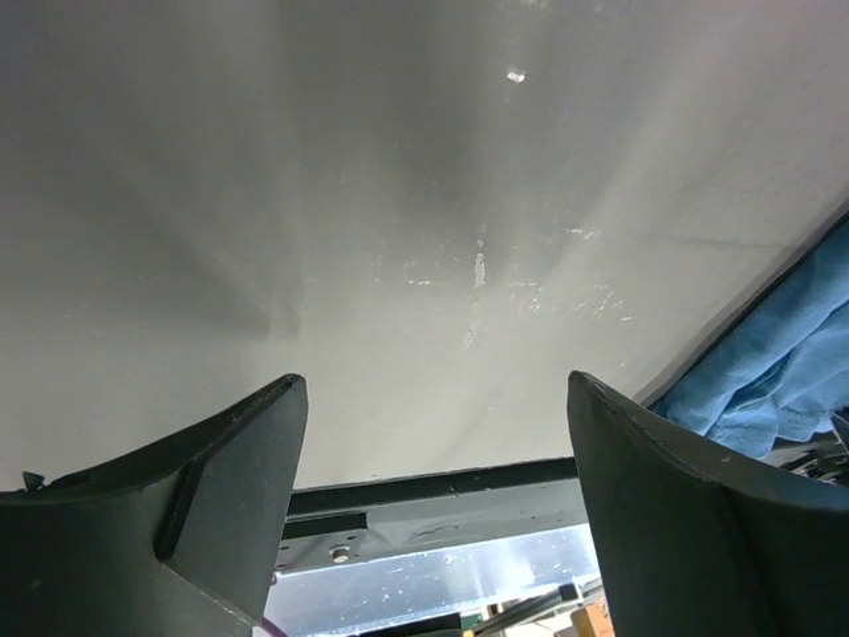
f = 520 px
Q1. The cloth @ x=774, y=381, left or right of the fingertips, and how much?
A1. 16.0 centimetres right, roughly.

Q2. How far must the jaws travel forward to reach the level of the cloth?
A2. Around 5.4 centimetres forward.

